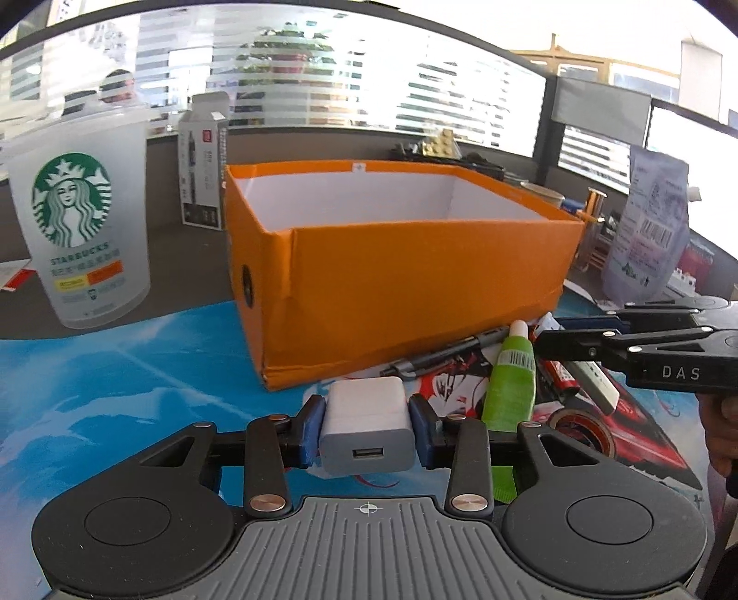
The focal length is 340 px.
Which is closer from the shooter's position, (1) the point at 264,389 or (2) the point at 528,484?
(2) the point at 528,484

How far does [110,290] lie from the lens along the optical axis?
0.227m

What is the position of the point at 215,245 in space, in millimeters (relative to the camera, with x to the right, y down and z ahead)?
(-185, -87, 376)

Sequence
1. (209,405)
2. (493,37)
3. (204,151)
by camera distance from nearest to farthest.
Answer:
(209,405), (204,151), (493,37)

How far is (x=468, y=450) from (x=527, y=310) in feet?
0.788

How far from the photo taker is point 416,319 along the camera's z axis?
21.9cm

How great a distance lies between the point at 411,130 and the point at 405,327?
44.5 centimetres

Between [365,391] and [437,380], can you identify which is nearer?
[365,391]

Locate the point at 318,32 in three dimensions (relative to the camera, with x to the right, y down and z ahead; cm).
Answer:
(-7.6, -41.5, 36.5)

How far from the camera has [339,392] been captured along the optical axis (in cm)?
14.1

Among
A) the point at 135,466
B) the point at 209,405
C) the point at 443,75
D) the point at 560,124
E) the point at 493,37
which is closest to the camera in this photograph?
the point at 135,466

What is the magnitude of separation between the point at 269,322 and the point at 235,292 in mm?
112

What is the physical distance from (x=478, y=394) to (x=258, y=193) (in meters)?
0.267

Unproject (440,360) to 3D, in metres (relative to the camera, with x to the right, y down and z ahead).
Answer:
(0.050, 0.029, 0.241)

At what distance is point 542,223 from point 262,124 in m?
0.399

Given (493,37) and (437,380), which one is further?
(493,37)

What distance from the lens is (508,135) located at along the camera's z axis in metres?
0.601

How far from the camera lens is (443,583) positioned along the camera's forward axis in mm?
41

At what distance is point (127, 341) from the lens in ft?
0.722

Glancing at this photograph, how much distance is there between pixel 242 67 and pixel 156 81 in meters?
0.124

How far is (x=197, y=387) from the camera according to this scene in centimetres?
19.8

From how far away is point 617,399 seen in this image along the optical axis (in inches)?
7.04

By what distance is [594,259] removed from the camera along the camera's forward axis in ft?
1.558
